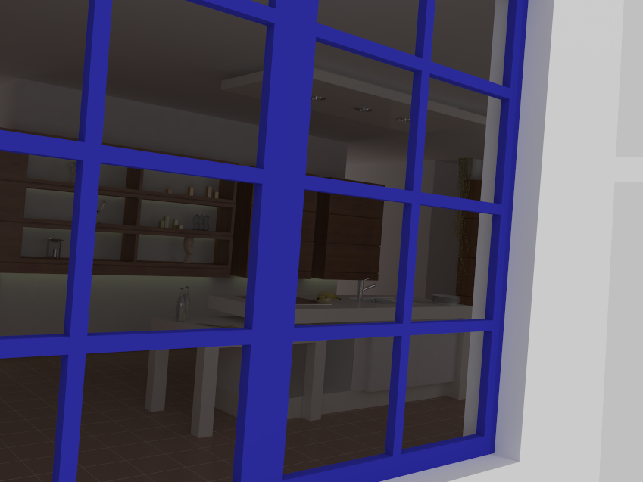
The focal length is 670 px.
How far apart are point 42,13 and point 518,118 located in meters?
3.10

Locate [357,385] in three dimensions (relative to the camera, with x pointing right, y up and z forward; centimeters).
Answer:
(27, -111, 517)

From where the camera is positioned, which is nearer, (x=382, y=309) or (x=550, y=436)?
(x=550, y=436)

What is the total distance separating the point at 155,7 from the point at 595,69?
249 centimetres

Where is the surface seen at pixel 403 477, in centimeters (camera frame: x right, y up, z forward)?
(21, -60, 173)

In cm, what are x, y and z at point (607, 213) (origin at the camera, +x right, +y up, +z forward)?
(92, 9, 219)

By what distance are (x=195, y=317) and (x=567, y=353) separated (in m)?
3.27

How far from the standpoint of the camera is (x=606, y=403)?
2253mm

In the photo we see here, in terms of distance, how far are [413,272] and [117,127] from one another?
5383mm

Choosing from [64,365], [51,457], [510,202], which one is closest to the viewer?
[64,365]

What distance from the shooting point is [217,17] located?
3.78 m

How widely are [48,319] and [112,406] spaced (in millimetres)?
1859

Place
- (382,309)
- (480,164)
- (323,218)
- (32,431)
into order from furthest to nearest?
1. (323,218)
2. (480,164)
3. (382,309)
4. (32,431)

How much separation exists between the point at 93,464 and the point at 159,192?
3316mm

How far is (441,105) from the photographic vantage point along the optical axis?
5.37 m

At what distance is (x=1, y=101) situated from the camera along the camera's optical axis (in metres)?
6.19

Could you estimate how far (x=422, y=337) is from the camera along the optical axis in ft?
18.0

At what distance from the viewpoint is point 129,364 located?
6.12 meters

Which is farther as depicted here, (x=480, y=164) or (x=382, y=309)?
(x=480, y=164)

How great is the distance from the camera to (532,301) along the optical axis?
1.93 meters

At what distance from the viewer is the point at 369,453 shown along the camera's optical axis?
13.6ft

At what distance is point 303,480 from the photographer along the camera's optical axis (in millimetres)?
1519

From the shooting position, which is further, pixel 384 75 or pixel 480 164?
pixel 480 164
